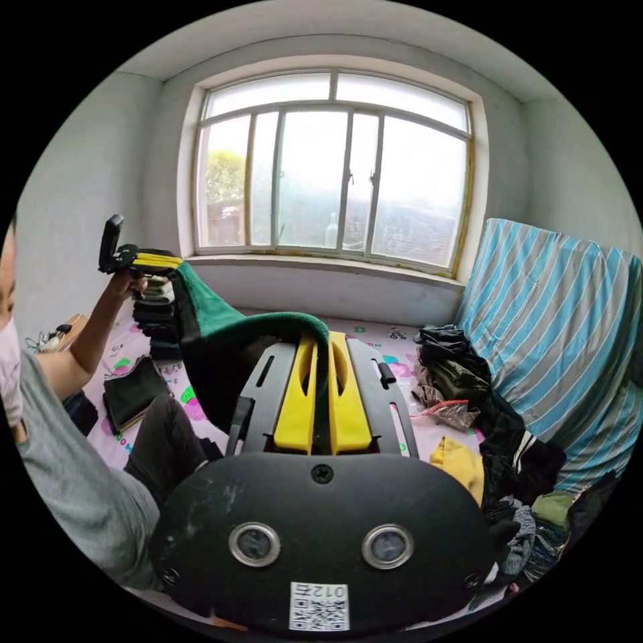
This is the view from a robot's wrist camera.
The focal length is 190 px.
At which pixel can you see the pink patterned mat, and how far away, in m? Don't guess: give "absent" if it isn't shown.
<394, 341>, 1.2 metres
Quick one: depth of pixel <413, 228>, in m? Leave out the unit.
1.2
